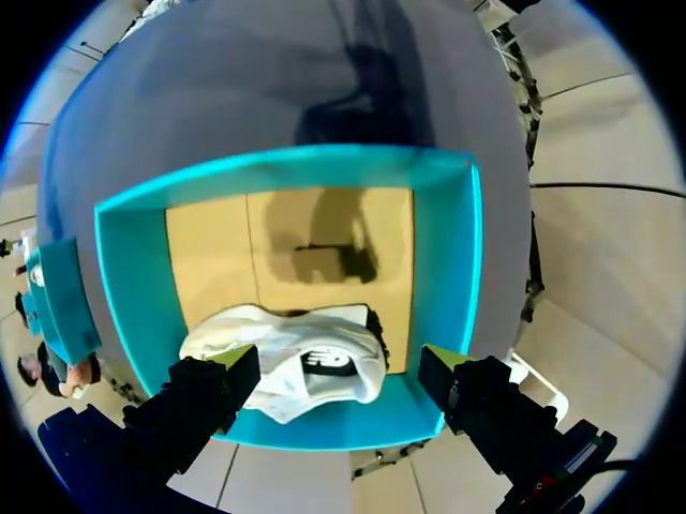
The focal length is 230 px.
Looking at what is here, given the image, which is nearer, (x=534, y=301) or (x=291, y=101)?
(x=291, y=101)

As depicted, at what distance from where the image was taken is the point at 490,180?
10.77 inches

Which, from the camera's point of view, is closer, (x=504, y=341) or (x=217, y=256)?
(x=217, y=256)

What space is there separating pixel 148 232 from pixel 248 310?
0.183m

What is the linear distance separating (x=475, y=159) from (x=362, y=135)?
0.560 feet

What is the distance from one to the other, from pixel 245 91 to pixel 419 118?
25.1 cm

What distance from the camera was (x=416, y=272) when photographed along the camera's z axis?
0.925ft

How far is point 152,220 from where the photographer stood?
234 mm

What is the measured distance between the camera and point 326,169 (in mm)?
176

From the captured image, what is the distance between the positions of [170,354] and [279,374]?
196 millimetres

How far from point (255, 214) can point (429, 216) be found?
0.210 metres

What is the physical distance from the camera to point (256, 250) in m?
0.281

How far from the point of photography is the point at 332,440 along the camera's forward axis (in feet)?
0.673

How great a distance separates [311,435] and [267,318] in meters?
0.160

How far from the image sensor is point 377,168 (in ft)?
0.576

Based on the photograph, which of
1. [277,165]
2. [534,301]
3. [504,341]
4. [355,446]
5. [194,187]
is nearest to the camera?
[277,165]

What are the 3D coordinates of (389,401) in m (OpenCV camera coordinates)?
(0.067, 0.190, 0.264)

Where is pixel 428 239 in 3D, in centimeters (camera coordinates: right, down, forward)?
(9.8, -2.5, 24.0)

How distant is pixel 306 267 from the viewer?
0.942 feet

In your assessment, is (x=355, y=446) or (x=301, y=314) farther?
(x=301, y=314)

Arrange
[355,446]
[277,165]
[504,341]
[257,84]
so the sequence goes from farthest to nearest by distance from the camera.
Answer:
[504,341] > [257,84] > [355,446] > [277,165]

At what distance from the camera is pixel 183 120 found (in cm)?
23.8

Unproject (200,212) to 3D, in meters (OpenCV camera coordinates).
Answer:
(-0.194, -0.069, 0.266)
